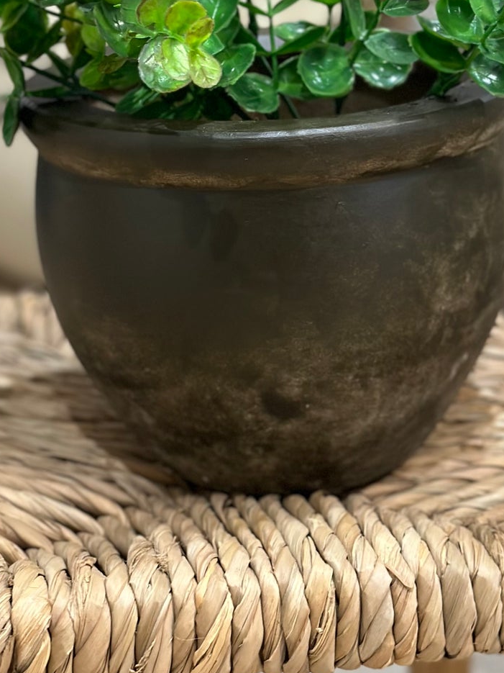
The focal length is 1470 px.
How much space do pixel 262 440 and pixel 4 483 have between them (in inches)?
4.0

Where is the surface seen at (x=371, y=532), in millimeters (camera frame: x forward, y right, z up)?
(536, 43, -71)

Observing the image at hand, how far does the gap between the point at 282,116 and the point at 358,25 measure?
8cm

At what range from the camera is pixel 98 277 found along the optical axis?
1.80ft

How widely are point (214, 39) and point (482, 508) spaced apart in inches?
8.1

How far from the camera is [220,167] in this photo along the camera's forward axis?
50 cm

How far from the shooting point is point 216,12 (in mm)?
535

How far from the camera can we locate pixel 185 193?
52 cm

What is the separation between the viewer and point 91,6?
513mm

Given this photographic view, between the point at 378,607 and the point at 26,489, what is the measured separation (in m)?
0.15

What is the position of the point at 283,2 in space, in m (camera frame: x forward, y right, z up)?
(0.58, 0.01, 0.13)

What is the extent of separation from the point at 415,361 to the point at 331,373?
3cm

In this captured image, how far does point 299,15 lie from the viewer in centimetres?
102

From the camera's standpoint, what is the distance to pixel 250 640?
1.67 ft

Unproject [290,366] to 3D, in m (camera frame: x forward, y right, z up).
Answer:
(0.54, 0.01, -0.01)

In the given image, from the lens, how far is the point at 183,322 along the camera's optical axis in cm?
53

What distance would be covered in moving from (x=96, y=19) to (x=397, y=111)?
0.11 m

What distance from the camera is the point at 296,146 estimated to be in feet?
1.63
